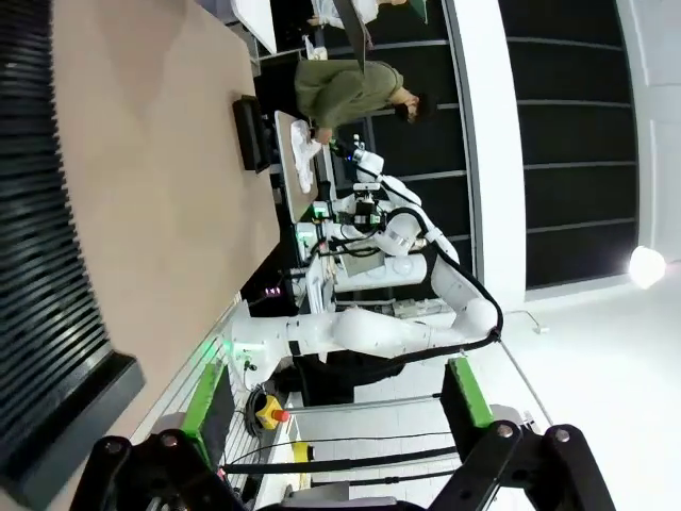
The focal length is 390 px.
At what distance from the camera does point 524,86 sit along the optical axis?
432.6 cm

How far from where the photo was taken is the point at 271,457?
1.059m

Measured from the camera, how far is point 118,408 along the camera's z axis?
27.0 cm

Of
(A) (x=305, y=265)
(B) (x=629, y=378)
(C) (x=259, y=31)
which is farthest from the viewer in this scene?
(B) (x=629, y=378)

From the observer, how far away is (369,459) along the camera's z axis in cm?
71.1

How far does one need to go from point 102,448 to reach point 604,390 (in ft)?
14.114

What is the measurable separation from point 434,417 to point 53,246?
3.593 m

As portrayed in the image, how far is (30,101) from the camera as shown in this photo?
215mm

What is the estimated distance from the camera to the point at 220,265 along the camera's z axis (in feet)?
2.170

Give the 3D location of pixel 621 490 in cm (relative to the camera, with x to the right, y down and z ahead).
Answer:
(222.4, 180.5, 204.7)

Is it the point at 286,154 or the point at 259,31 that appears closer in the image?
the point at 259,31

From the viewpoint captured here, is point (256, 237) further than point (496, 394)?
No

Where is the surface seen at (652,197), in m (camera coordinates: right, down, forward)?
(4.572, -0.935, 4.257)

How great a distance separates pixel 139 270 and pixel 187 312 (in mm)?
127

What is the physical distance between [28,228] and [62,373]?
0.371ft

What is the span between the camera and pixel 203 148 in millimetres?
630

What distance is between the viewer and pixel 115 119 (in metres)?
0.370

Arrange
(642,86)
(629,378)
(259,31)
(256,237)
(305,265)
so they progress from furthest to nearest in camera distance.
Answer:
(642,86) > (629,378) > (305,265) > (259,31) > (256,237)

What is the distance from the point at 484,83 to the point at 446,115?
66.1 centimetres

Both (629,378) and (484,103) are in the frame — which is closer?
(629,378)

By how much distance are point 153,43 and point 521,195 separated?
16.351 feet

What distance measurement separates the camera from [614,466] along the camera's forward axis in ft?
7.486

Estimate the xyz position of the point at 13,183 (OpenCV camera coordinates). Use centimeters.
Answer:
(-23.7, -5.6, 20.3)
